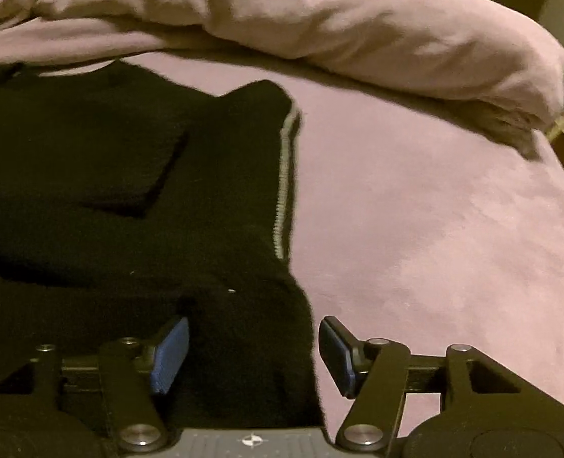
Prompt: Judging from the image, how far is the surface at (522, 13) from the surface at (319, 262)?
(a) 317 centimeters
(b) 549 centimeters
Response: (a) 317 centimeters

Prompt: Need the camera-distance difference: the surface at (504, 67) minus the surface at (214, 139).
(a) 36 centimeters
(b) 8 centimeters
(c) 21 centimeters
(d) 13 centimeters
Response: (d) 13 centimeters

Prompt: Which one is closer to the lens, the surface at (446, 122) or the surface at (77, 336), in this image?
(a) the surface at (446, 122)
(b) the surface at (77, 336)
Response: (b) the surface at (77, 336)

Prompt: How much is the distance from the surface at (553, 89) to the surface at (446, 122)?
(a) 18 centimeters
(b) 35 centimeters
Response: (a) 18 centimeters

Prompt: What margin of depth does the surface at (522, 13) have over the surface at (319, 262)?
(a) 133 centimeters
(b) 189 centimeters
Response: (b) 189 centimeters

